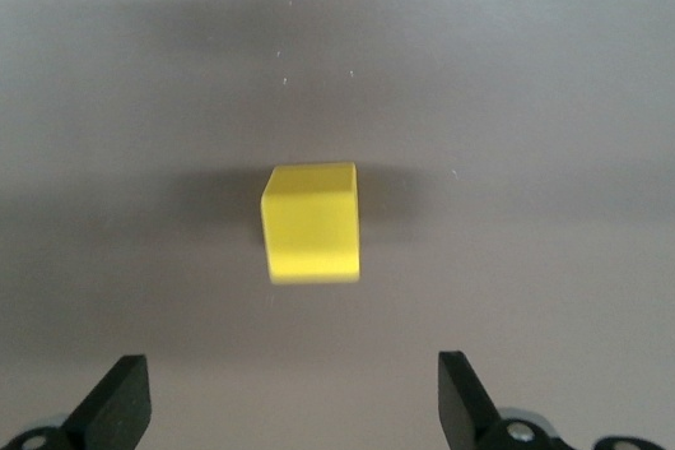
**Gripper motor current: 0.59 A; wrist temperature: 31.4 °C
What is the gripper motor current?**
0.59 A

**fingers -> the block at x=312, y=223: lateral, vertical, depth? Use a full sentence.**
Relative to the gripper's fingertips, the block at x=312, y=223 is positioned 0.2 inches right, 1.0 inches up and 4.2 inches forward.

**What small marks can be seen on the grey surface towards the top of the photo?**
A few tiny pale specks

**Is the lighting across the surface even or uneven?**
Uneven, with soft dark shadows

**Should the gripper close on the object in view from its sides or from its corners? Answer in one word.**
Sides

